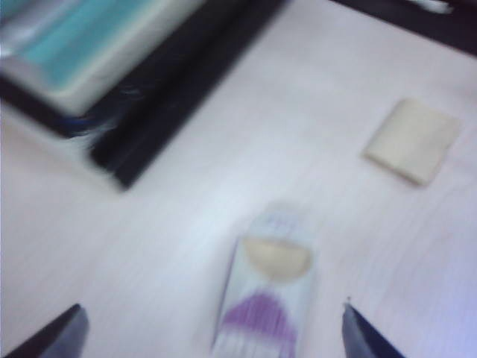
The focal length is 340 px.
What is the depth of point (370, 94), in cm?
29.8
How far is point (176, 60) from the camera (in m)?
0.260
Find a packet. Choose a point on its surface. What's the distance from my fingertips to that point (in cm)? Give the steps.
Where the fingertips would meet: pixel (211, 315), depth ≈ 9.5 cm
Packet: pixel (414, 139), depth ≈ 27.6 cm
Ahead = object depth - fingertip depth = 27.6 - 9.5 = 18.1 cm
Right of the fingertips ≈ 14.7 cm
Down from the fingertips ≈ -7.1 cm
Straight-line distance = sqrt(ahead^2 + right^2 + down^2) = sqrt(18.1^2 + 14.7^2 + (-7.1)^2) = 24.4 cm
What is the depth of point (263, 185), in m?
0.259
